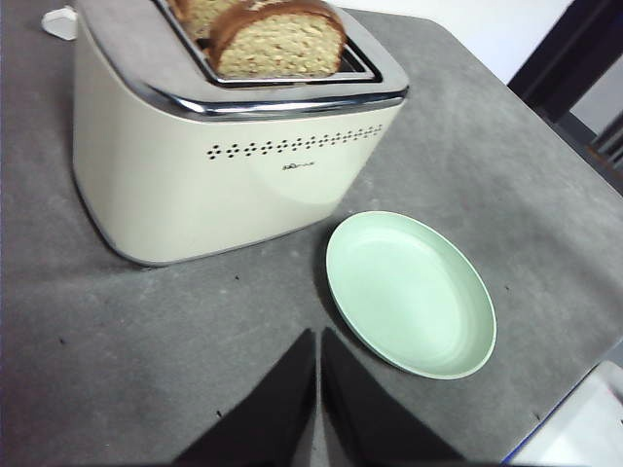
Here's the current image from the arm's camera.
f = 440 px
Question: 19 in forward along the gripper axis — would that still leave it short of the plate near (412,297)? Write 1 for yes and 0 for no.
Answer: 0

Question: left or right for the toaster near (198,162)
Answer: left

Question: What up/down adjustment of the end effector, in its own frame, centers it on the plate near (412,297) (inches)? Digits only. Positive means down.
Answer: 6.5

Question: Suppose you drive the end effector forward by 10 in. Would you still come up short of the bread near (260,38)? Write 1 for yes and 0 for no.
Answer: 0

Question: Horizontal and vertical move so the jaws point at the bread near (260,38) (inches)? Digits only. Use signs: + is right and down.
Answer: (-1.5, -3.5)

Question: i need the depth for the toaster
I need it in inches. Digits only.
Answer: 11.4

